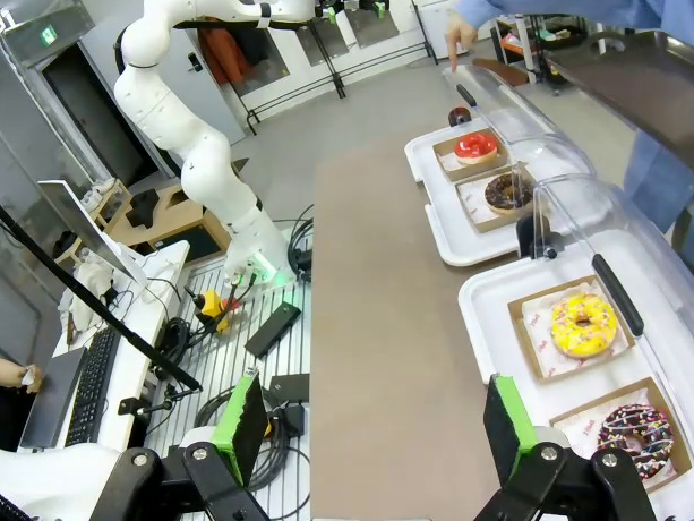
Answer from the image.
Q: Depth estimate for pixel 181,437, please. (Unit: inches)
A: 31.3
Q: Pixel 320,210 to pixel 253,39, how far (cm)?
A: 353.8
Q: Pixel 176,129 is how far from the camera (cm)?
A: 81.6
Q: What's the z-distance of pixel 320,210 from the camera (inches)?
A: 37.6
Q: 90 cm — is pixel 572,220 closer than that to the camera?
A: yep
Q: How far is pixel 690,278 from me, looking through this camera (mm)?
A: 421
